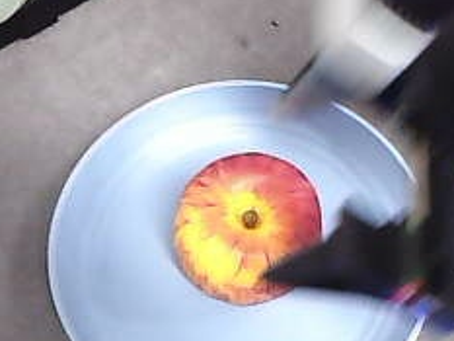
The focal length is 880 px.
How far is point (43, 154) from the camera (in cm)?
49.6
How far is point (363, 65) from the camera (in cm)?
28.5
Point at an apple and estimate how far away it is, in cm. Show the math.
Position in the image: (250, 211)
Opposite edges: (205, 291), (285, 160)
Size in the image = sqrt((285 - 205)**2 + (291 - 160)**2) = 153 px
Actual size ~ 7.8 cm
Distance = focal length * actual size / size in the image = 880 * 7.8 / 153 = 44.9 cm
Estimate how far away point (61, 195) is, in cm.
45.7
